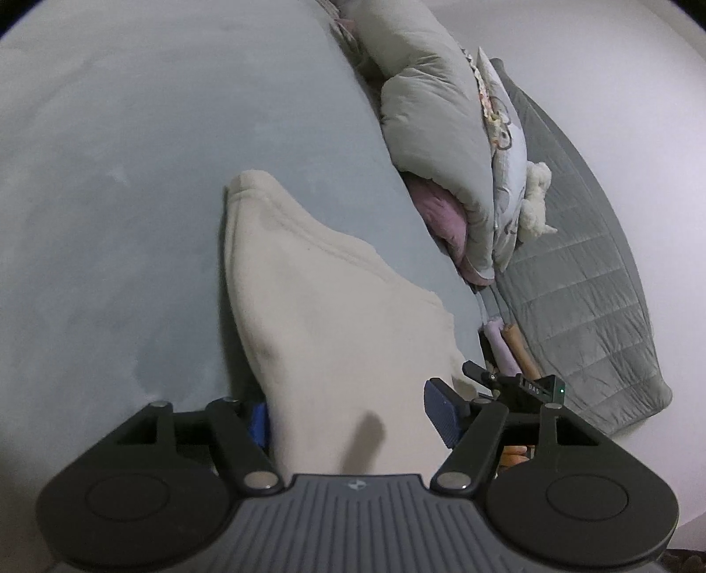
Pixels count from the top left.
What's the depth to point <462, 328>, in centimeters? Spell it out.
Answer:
sixty-two centimetres
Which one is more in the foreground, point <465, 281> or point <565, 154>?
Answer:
point <465, 281>
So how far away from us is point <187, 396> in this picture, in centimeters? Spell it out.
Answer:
ten centimetres
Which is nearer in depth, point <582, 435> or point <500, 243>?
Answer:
point <582, 435>
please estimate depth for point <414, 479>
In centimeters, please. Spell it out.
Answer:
six centimetres
